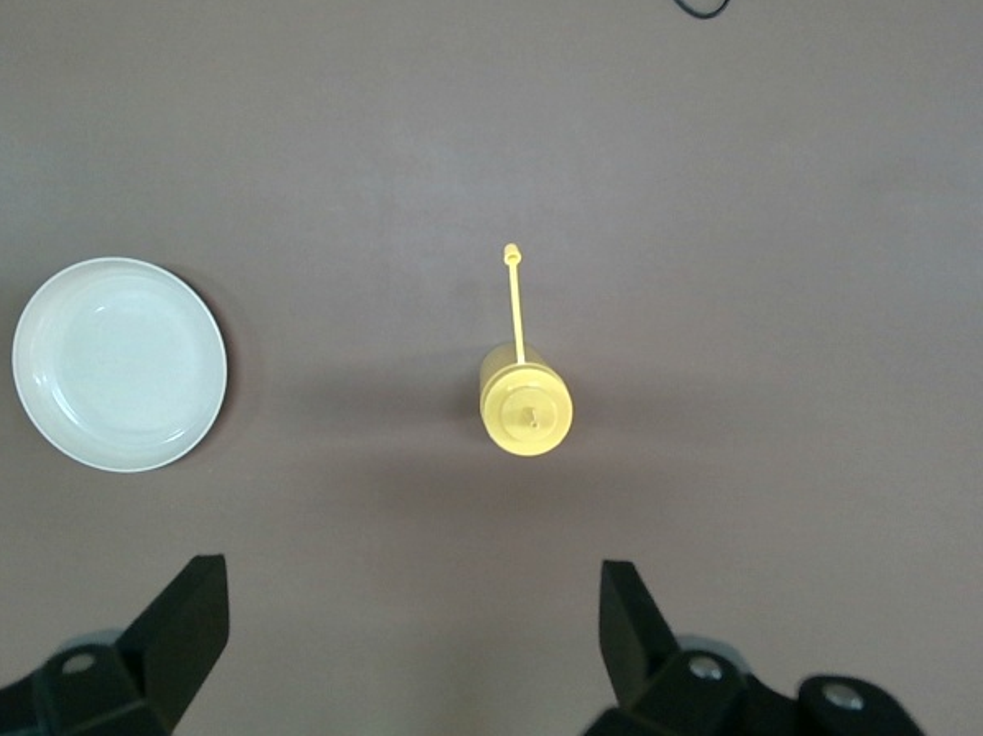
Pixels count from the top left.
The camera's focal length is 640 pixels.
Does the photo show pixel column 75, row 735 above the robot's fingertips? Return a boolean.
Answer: false
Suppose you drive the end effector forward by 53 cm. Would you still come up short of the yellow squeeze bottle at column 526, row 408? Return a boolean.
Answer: false
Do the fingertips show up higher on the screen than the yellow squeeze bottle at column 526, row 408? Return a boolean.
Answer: false
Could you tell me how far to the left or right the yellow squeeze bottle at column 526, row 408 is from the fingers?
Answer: right 5.7 cm
